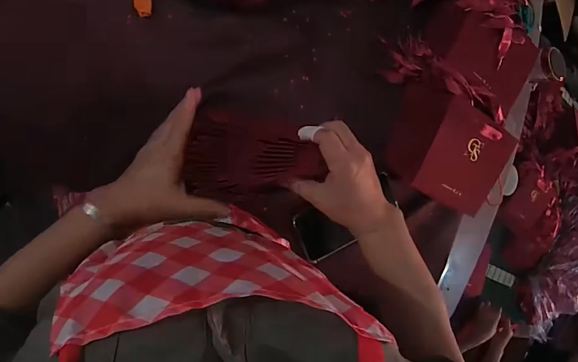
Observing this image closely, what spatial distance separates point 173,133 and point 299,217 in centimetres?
24.3

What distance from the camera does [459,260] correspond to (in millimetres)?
664

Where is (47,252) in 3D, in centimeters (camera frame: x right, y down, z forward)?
(-22.1, 6.3, 30.1)

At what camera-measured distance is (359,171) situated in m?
0.399

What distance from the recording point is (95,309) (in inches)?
6.98

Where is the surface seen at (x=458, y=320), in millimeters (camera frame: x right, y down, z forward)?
(515, 384, 1004)

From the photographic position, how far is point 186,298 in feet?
0.605

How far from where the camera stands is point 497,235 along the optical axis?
951mm

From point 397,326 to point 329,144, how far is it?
0.202m

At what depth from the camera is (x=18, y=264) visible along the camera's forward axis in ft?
0.957

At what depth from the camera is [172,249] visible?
0.239 metres

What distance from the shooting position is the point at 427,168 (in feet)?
1.707

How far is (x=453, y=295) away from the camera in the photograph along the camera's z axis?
669mm

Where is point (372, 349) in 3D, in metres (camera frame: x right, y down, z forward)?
(0.052, 0.096, 0.208)
